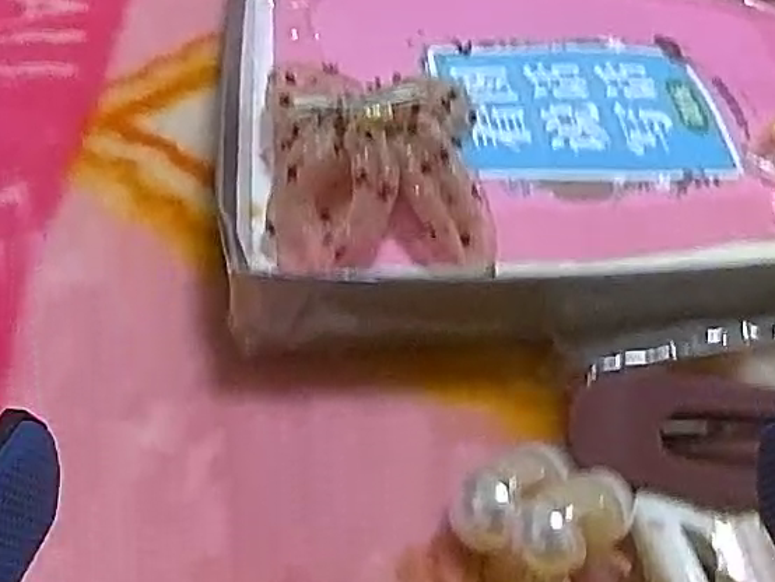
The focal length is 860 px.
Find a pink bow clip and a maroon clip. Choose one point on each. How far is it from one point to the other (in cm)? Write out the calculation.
Pink bow clip: pixel (370, 171), depth ≈ 27.2 cm
Maroon clip: pixel (698, 437), depth ≈ 21.3 cm
Offset in the image plane ≈ 11.4 cm
Depth offset = 27.2 − 21.3 = 5.9 cm
Distance = √(offset in the image plane² + depth offset²) = √(11.4² + 5.9²) = 12.8 cm
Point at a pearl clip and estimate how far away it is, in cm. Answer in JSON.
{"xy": [544, 528], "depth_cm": 19.0}
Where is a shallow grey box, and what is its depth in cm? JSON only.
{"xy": [390, 307], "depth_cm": 24.3}
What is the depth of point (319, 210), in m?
0.277
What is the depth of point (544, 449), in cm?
21.8
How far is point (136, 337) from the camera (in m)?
0.258
